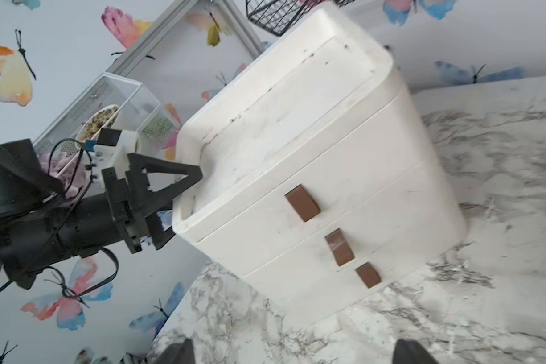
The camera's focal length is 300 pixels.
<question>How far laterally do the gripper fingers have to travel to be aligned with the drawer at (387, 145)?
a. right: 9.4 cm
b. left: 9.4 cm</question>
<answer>a. right: 9.4 cm</answer>
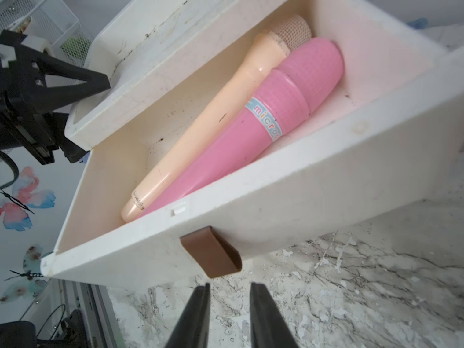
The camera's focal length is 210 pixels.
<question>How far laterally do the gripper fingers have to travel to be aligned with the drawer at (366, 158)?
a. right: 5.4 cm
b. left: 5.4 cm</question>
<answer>a. right: 5.4 cm</answer>
